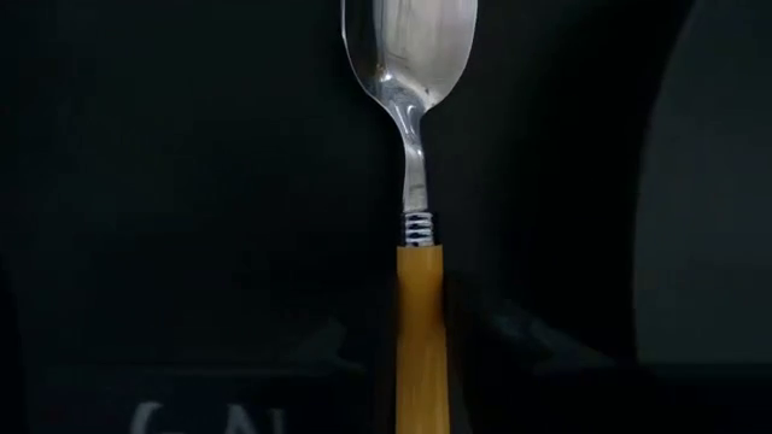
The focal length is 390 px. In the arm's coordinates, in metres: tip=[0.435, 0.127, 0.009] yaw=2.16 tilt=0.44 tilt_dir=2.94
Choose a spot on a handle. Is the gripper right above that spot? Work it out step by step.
Handle: at (421, 338)
Going straight down, the gripper lands at: (424, 288)
Gap right in the picture ≈ -0.003 m
Gap up in the picture ≈ -0.012 m
Picture right, in the arm's axes = (cos(yaw), sin(yaw)) = (cos(2.16), sin(2.16)) = (-0.556, 0.831)
Picture up, in the arm's axes = (-sin(yaw), cos(yaw)) = (-0.831, -0.556)
Move = gap right * picture right + gap up * picture up = -0.003 * (-0.556, 0.831) + (-0.012) * (-0.831, -0.556) = (0.012, 0.004) m
Target = tip + move = (0.435, 0.127) + (0.012, 0.004) = (0.447, 0.131) m
Length of the move = sqrt(0.012^2 + 0.004^2) = 0.013 m
Lined up (within 0.02 m)? 0.013 < 0.02, so yes
